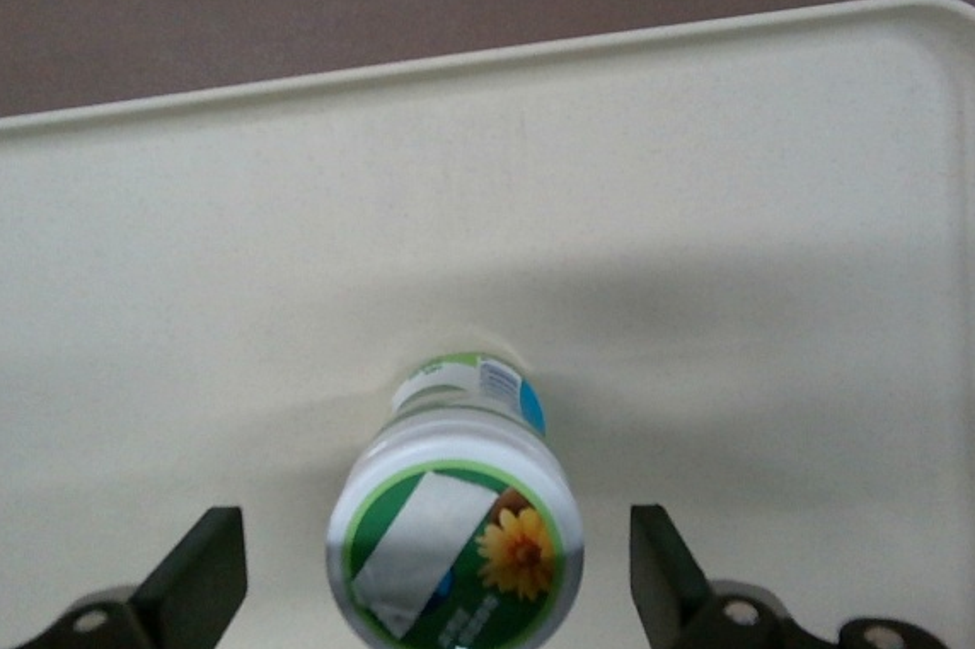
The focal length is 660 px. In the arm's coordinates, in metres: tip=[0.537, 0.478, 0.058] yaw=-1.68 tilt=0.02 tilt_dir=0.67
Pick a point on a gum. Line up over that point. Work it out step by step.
Gum: at (455, 580)
Spot straight below the gripper: (440, 510)
Error right in the picture ≈ 0.005 m
Error up in the picture ≈ -0.007 m
Picture right, in the arm's axes = (cos(yaw), sin(yaw)) = (cos(-1.68), sin(-1.68)) = (-0.109, -0.994)
Picture up, in the arm's axes = (-sin(yaw), cos(yaw)) = (0.994, -0.109)
Move = error right · picture right + error up · picture up = 0.005 · (-0.109, -0.994) + (-0.007) · (0.994, -0.109) = (-0.008, -0.004) m
Goal = tip + move = (0.537, 0.478) + (-0.008, -0.004) = (0.529, 0.474) m
Distance to move = √((-0.008)² + (-0.004)²) = 0.009 m
Lined up already (within 0.02 m)? 0.009 < 0.02, so yes
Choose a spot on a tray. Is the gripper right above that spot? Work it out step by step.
Tray: at (747, 217)
Spot straight below the gripper: (440, 510)
Error right in the picture ≈ 0.095 m
Error up in the picture ≈ 0.067 m
Picture right, in the arm's axes = (cos(yaw), sin(yaw)) = (cos(-1.68), sin(-1.68)) = (-0.109, -0.994)
Picture up, in the arm's axes = (-sin(yaw), cos(yaw)) = (0.994, -0.109)
Move = error right · picture right + error up · picture up = 0.095 · (-0.109, -0.994) + 0.067 · (0.994, -0.109) = (0.056, -0.102) m
Goal = tip + move = (0.537, 0.478) + (0.056, -0.102) = (0.593, 0.376) m
Distance to move = √(0.056² + (-0.102)²) = 0.116 m
Lined up (within 0.02 m)? 0.116 ≥ 0.02, so no
